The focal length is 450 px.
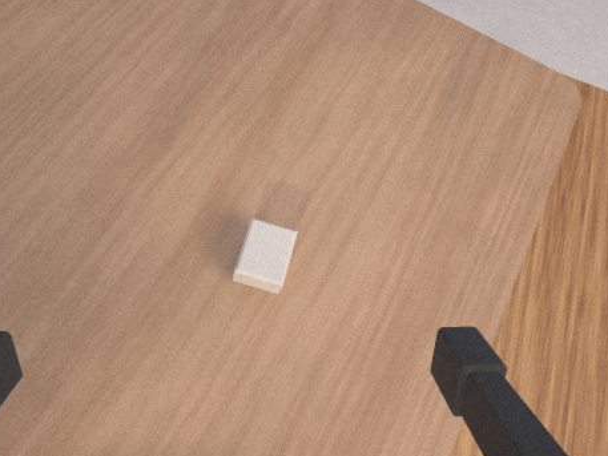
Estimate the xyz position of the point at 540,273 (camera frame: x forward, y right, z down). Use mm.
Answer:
(214, 108, 21)

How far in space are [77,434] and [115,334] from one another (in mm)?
37

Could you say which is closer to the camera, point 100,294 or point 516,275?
point 100,294

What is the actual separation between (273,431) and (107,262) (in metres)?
0.094

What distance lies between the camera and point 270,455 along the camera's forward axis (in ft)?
0.525

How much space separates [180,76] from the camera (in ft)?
0.717

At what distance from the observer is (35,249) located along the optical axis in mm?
172

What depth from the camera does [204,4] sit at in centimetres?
23.9

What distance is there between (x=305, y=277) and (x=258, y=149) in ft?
0.214

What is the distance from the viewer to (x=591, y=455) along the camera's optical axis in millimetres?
185

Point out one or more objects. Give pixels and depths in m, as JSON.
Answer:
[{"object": "block", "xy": [265, 255], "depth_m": 0.175}]

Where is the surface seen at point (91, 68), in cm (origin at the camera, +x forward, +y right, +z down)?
(21.1, -10.3, -7.7)

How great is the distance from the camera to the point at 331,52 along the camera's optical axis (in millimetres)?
242

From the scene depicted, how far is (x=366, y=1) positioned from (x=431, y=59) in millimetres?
50

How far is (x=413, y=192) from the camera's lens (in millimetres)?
217

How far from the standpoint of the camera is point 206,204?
195 millimetres
